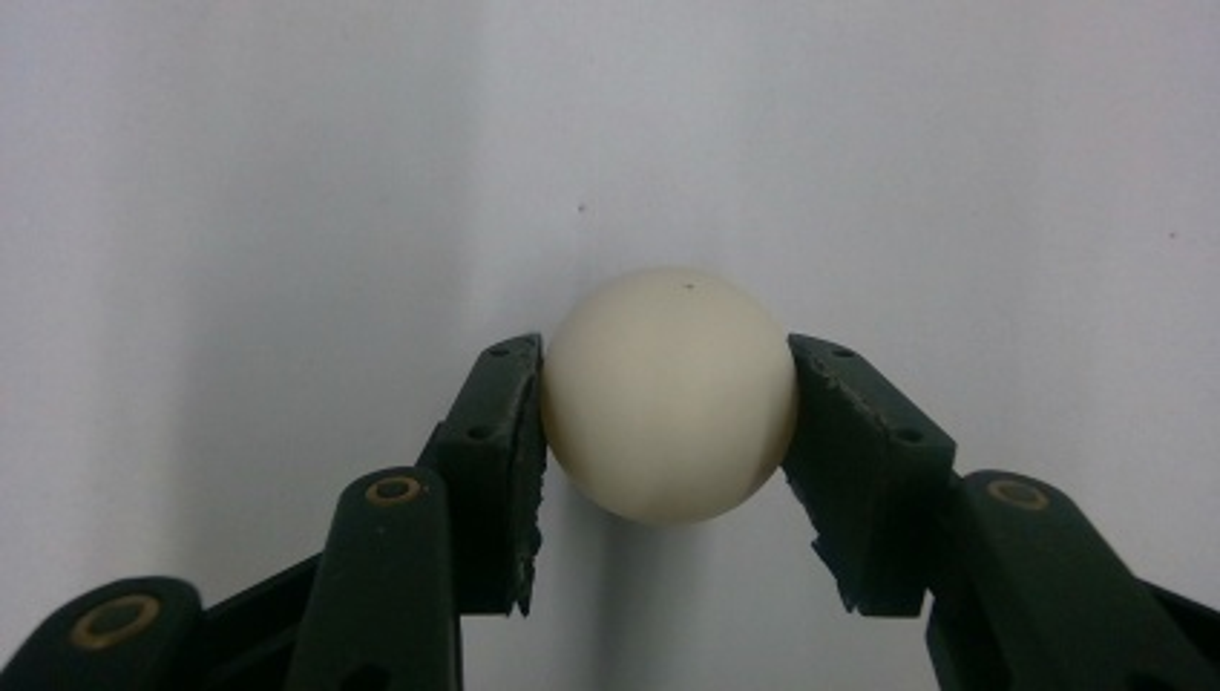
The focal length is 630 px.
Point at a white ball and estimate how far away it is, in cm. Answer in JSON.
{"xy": [666, 367], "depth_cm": 7.7}
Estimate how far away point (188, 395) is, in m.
0.138
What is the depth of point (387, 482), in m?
0.069
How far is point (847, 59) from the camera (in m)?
0.134
